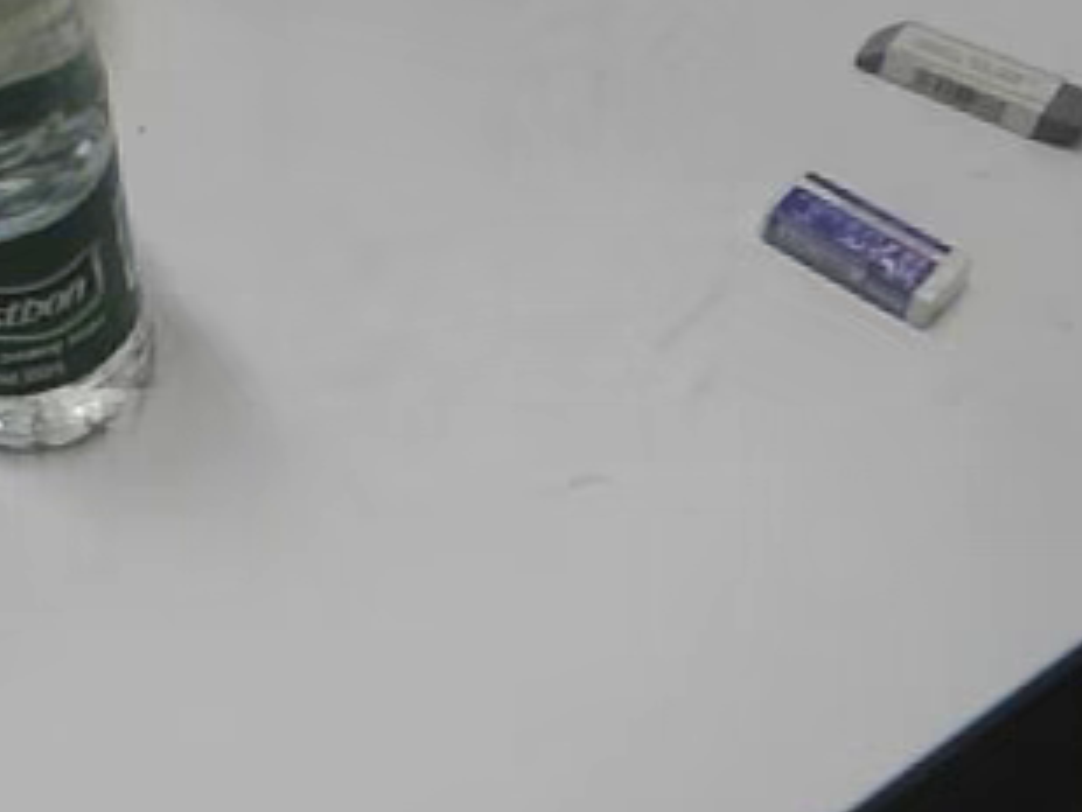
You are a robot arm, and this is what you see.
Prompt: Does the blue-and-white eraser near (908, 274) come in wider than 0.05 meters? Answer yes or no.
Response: No.

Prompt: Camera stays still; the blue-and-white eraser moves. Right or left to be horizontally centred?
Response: left

